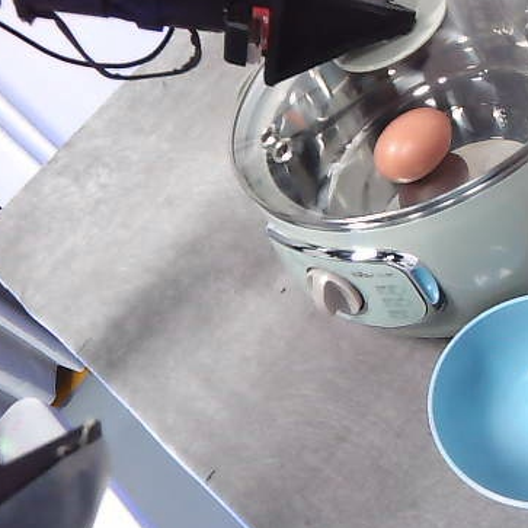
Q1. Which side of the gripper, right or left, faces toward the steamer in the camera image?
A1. right

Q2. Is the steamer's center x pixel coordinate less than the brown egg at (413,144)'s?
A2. no

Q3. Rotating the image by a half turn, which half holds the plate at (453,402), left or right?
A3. left

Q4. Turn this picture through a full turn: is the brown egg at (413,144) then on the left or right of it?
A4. right

